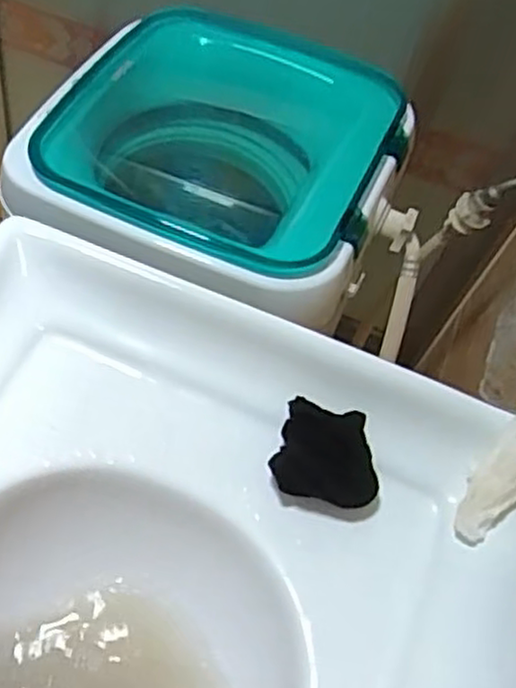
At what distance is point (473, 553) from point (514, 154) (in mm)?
853

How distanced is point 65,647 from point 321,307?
41.2 cm

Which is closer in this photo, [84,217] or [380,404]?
[380,404]

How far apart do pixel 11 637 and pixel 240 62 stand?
76.8 centimetres

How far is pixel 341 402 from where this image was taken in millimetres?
546

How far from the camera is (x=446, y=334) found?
124.5 centimetres

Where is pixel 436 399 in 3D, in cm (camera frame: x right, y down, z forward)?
(12.7, 4.3, 54.9)

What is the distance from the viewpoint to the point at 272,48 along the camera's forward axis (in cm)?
93.0

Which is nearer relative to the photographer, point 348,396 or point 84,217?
point 348,396

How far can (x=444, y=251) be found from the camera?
1.182 m

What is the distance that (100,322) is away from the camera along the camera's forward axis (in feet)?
1.806

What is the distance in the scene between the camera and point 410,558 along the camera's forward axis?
0.511 m

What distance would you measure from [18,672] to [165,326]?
281 mm

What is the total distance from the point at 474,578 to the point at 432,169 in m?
0.880

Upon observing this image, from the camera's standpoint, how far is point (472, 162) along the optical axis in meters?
1.228

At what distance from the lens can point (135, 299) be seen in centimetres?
55.5

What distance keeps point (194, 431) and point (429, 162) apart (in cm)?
86.4

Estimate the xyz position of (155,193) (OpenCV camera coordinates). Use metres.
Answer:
(-0.118, -0.166, 0.792)

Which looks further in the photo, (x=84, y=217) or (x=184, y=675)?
(x=84, y=217)

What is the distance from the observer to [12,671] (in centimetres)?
48.0

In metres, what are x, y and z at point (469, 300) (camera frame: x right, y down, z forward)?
(0.328, -0.065, 1.212)
